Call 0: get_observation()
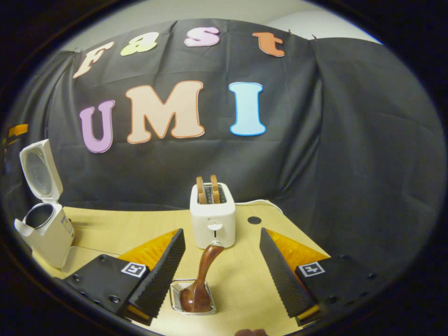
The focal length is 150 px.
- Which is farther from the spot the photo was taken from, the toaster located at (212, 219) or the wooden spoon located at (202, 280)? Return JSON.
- {"value": "toaster"}
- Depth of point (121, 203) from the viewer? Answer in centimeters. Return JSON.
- {"value_cm": 70.2}
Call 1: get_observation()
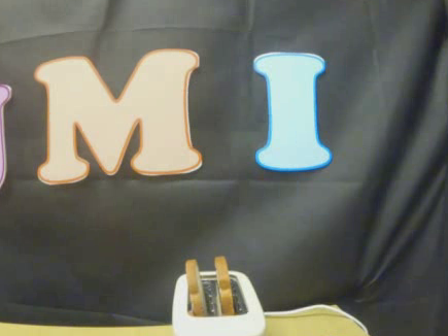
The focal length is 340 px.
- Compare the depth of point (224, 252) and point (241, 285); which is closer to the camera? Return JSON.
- {"value": "point (241, 285)"}
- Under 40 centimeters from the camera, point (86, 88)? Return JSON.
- {"value": false}
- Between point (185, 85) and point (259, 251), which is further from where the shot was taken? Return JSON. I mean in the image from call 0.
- {"value": "point (185, 85)"}
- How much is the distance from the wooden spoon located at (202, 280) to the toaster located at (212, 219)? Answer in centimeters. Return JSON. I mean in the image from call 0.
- {"value_cm": 18.9}
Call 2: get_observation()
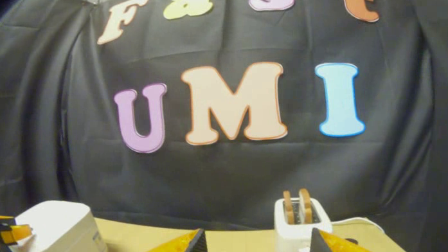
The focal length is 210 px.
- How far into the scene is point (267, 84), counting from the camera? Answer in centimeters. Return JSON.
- {"value_cm": 76.1}
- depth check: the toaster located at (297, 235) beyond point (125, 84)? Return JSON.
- {"value": false}
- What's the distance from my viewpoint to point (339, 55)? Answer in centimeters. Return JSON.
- {"value_cm": 72.2}
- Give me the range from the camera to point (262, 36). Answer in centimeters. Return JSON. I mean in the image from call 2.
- {"value_cm": 78.7}
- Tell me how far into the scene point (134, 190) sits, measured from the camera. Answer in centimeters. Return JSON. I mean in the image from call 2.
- {"value_cm": 84.9}
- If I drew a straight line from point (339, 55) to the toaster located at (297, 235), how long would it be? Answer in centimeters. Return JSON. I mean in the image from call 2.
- {"value_cm": 77.6}
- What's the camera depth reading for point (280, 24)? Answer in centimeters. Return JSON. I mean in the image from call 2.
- {"value_cm": 78.2}
